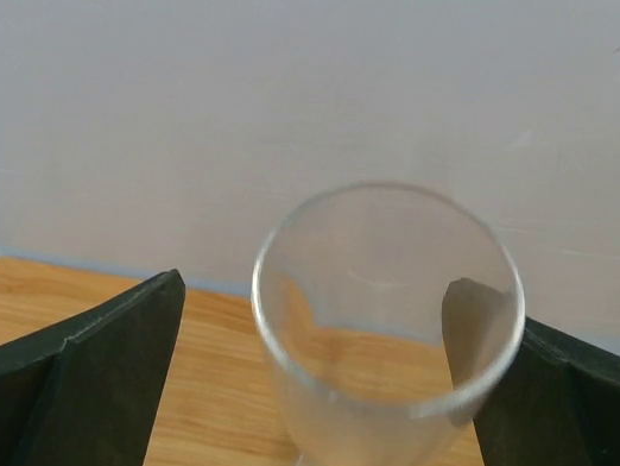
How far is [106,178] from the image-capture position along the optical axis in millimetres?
286

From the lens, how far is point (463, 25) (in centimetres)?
17.3

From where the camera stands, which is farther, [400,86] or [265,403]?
[265,403]

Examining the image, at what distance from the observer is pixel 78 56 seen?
222 mm

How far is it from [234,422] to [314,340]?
7.1 centimetres

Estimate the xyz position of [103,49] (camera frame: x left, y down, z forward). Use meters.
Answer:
(0.096, -0.086, 0.216)

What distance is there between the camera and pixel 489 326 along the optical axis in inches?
4.58

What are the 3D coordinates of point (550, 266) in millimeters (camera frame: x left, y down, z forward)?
(-135, 19, 257)

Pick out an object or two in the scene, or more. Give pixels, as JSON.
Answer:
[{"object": "clear wine glass", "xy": [386, 334]}]

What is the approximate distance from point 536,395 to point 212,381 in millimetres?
244

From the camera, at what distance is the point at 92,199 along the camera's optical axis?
304 millimetres

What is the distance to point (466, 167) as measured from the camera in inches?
8.68

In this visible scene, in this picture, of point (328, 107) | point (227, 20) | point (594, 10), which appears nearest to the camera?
point (594, 10)

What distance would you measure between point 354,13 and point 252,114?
2.78 inches

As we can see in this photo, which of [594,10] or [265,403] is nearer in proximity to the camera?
[594,10]

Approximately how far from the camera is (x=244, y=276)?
1.091ft

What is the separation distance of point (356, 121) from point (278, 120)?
38 millimetres

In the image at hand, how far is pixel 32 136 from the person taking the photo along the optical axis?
0.27m
